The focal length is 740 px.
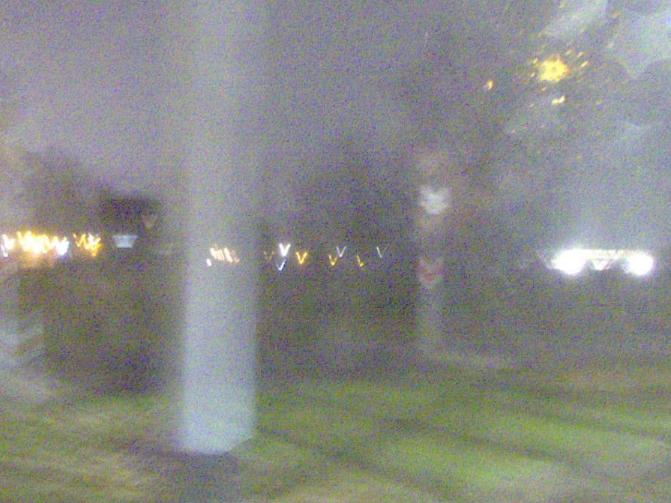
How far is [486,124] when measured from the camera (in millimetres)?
21036

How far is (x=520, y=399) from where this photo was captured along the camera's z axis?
30.0ft

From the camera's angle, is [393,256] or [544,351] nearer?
[544,351]

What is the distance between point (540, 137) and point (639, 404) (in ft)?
44.7

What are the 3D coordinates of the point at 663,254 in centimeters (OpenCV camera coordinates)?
(3197, 33, 7805)

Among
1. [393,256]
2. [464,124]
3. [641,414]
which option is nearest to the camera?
[641,414]

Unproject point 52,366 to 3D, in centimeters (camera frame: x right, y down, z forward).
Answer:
(-390, 152, 983)

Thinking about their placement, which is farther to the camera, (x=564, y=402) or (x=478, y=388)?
(x=478, y=388)

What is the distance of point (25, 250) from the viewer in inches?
361

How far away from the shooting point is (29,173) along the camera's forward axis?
927 centimetres

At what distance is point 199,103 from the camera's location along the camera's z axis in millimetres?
4077

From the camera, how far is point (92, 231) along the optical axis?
161 ft

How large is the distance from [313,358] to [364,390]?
10.1ft

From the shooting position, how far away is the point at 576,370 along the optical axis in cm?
1160

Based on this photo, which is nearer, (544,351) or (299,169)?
(544,351)

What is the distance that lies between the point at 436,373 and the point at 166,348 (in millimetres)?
4655

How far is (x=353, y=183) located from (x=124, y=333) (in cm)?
3518

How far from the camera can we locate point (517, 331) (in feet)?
57.1

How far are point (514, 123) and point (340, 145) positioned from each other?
26029 millimetres

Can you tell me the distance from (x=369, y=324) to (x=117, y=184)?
35.1 meters

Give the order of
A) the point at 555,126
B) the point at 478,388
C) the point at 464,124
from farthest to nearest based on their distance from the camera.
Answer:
1. the point at 464,124
2. the point at 555,126
3. the point at 478,388

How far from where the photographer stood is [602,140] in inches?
786

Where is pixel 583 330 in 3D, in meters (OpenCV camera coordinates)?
(5.58, 1.74, 17.74)
